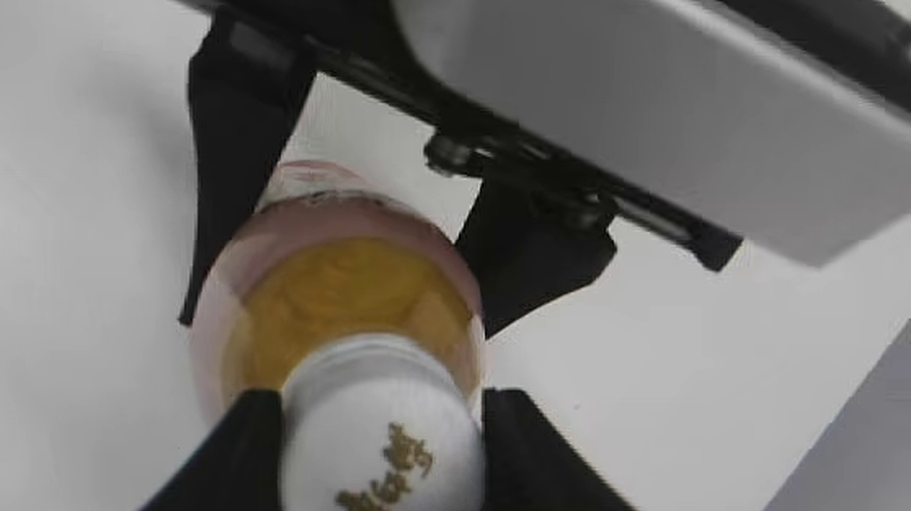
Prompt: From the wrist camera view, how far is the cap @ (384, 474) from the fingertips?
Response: Around 1.7 centimetres.

